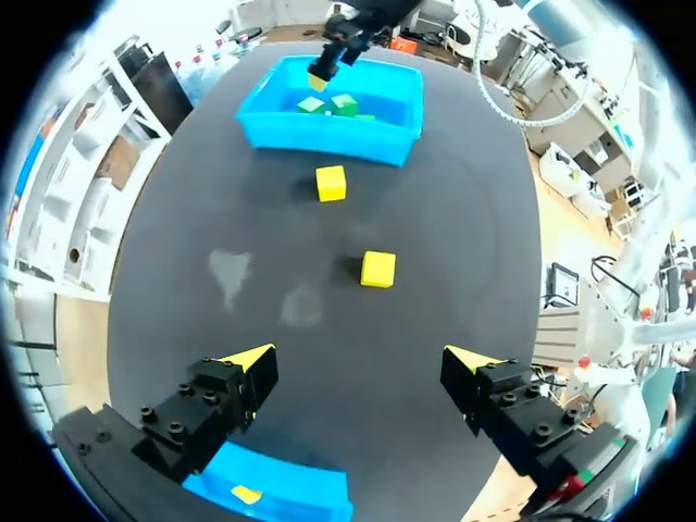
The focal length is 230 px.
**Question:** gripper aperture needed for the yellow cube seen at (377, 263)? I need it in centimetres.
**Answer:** 3.1 cm

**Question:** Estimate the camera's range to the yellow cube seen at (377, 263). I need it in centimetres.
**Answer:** 22.7 cm

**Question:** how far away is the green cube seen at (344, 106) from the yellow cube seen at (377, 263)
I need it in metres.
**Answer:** 0.228 m

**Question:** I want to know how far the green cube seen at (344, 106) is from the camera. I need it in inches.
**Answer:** 10.4 in

